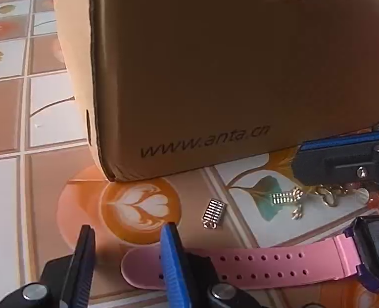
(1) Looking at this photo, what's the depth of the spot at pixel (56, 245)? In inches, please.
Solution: Somewhere near 4.8 inches.
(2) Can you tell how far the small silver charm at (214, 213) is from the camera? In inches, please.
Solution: Roughly 5.9 inches from the viewpoint.
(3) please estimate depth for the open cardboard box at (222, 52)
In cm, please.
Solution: Its depth is about 12.3 centimetres.
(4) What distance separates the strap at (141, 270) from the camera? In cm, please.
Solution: Maybe 11.8 centimetres.
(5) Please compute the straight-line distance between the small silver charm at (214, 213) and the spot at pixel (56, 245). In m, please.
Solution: approx 0.077 metres
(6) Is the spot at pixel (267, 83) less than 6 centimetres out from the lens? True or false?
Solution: false
